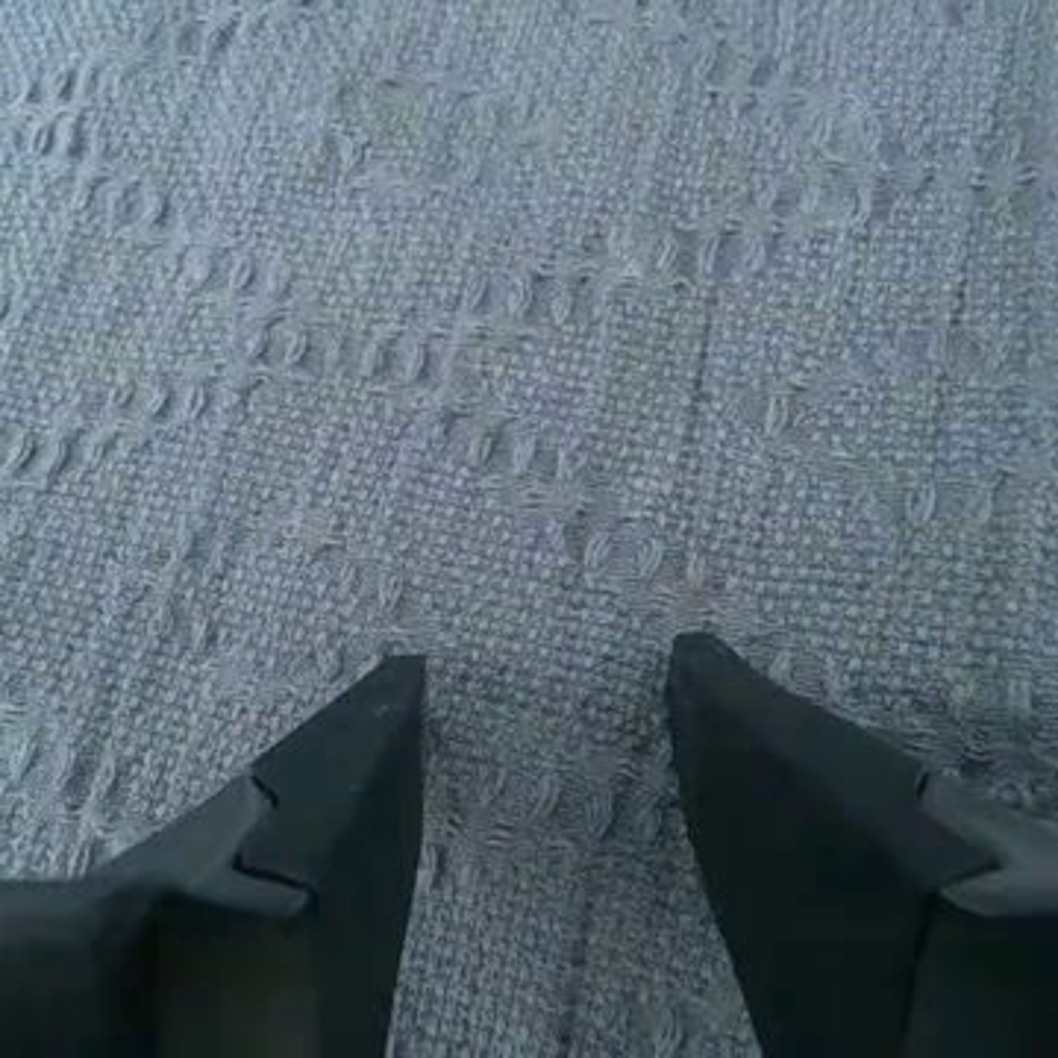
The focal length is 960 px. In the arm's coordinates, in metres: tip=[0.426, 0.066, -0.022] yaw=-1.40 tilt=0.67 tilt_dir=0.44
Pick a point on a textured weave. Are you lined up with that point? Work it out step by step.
Textured weave: at (195, 348)
Where the gripper would land, going straight down: (566, 705)
Error right in the picture ≈ -0.052 m
Error up in the picture ≈ 0.052 m
Picture right, in the arm's axes = (cos(yaw), sin(yaw)) = (cos(-1.40), sin(-1.40)) = (0.170, -0.985)
Picture up, in the arm's axes = (-sin(yaw), cos(yaw)) = (0.985, 0.170)
Move = error right × picture right + error up × picture up = -0.052 × (0.170, -0.985) + 0.052 × (0.985, 0.170) = (0.042, 0.060) m
Target = tip + move = (0.426, 0.066) + (0.042, 0.060) = (0.468, 0.126) m
Length of the move = √(0.042² + 0.060²) = 0.073 m
Lined up (within 0.02 m)? 0.073 ≥ 0.02, so no
